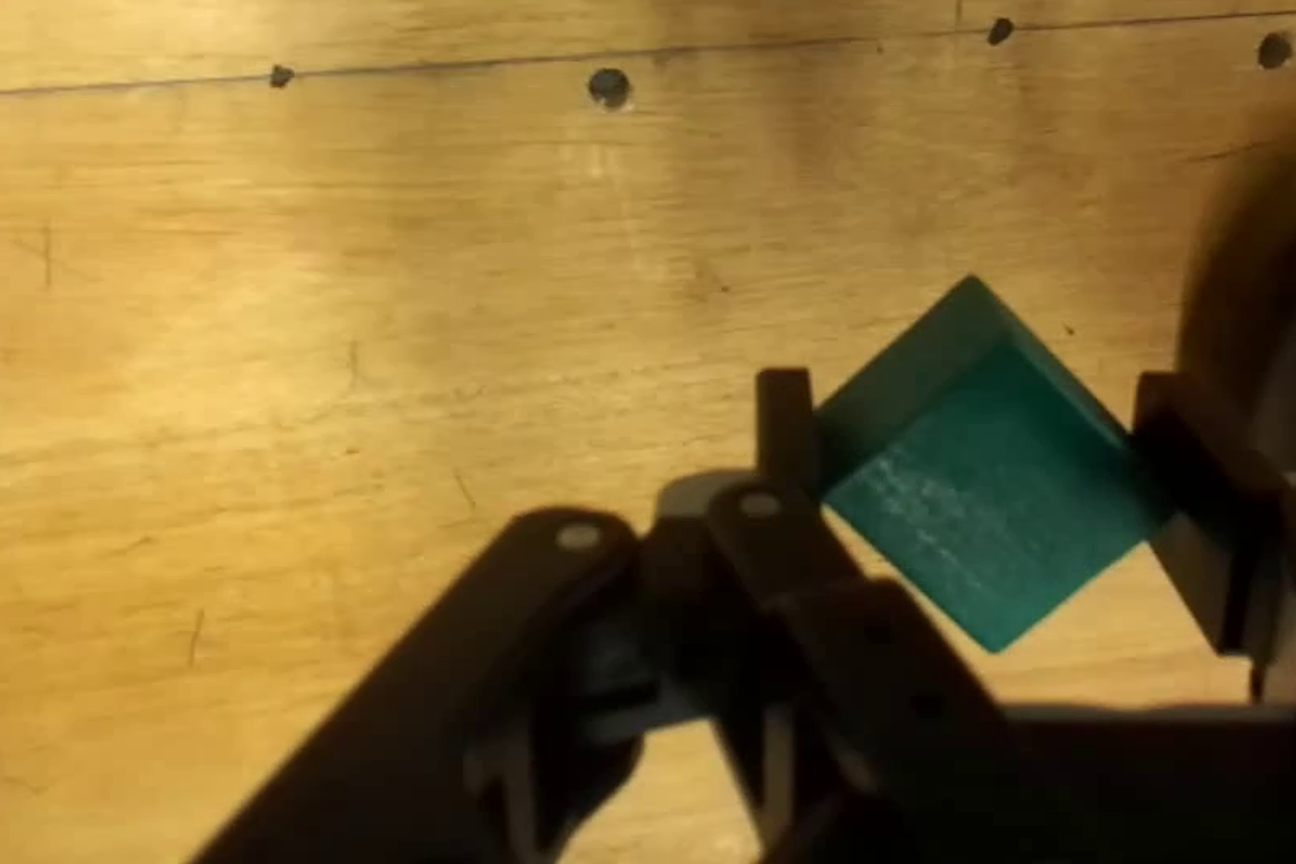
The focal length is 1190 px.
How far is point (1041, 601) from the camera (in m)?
0.153
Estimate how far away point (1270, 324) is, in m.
0.310
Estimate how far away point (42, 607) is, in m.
0.287
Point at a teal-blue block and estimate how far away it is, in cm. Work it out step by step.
Position in the image: (987, 481)
Edge pixels: (873, 360), (1086, 580)
Apparent size = √((1086 - 873)² + (580 - 360)²) = 306 px
True size ≈ 3.9 cm
Distance from the camera = focal length × true size / apparent size = 1190 × 3.9 / 306 = 15.2 cm
